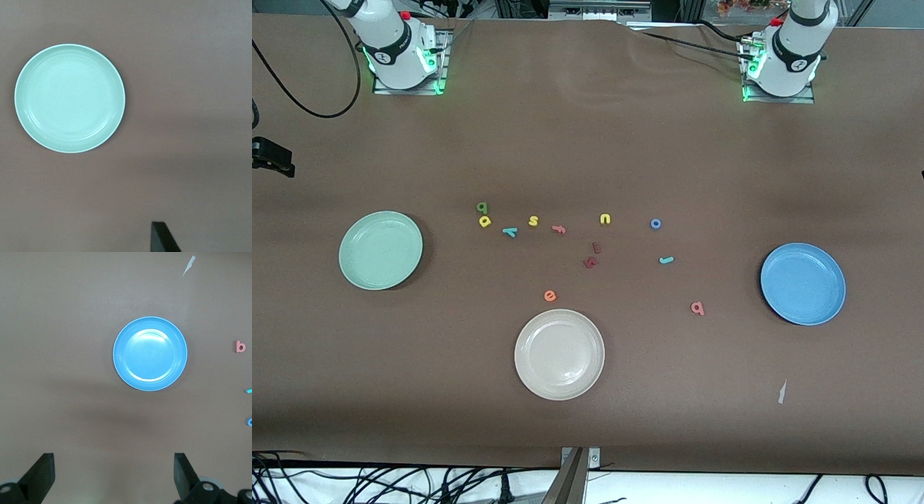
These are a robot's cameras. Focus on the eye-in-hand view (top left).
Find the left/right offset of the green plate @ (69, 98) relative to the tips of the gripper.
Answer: Left by 2.5 cm.
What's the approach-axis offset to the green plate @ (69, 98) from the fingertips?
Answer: 35.6 cm.
